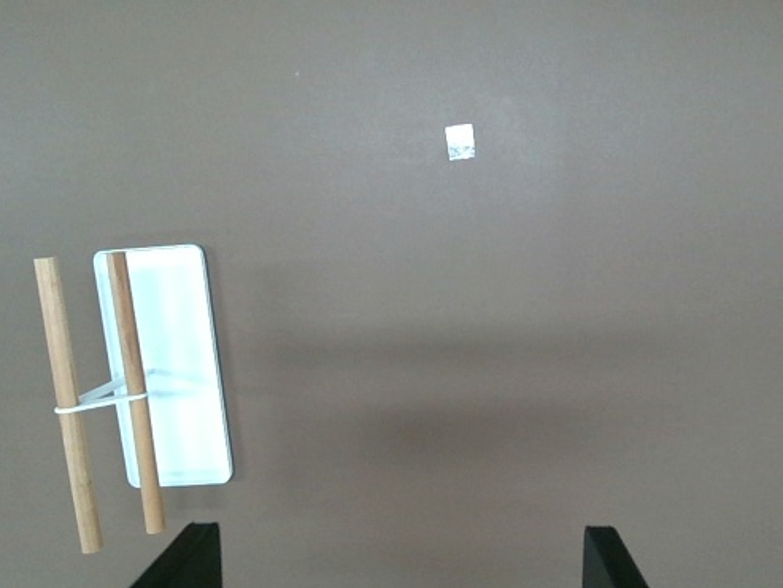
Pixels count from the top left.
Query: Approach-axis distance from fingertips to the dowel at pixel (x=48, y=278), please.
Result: approximately 305 millimeters
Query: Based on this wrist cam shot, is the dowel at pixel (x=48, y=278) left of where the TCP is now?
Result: yes
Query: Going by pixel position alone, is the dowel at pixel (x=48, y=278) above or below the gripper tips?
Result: above
